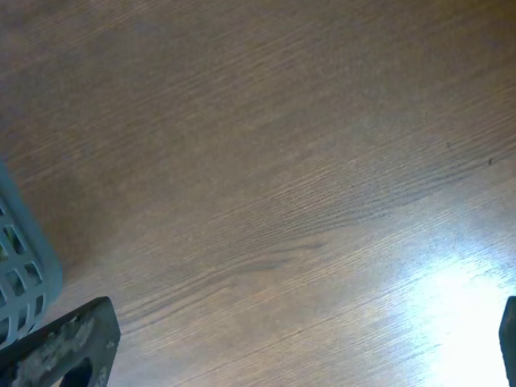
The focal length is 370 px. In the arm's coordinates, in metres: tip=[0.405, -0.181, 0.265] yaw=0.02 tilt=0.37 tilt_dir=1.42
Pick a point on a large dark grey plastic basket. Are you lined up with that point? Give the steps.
Large dark grey plastic basket: pixel (25, 274)
Where the gripper would land: (296, 199)
Offset right in the picture ~ -0.226 m
Offset up in the picture ~ -0.056 m
Picture right, in the arm's axes = (cos(yaw), sin(yaw)) = (cos(0.02), sin(0.02)) = (1.000, 0.020)
Picture up, in the arm's axes = (-sin(yaw), cos(yaw)) = (-0.020, 1.000)
Move = offset right * picture right + offset up * picture up = -0.226 * (1.000, 0.020) + (-0.056) * (-0.020, 1.000) = (-0.225, -0.061) m
Target = tip + move = (0.405, -0.181) + (-0.225, -0.061) = (0.180, -0.242) m
Distance to move = sqrt((-0.225)**2 + (-0.061)**2) = 0.233 m
Lined up (within 0.02 m)? 0.233 >= 0.02, so no
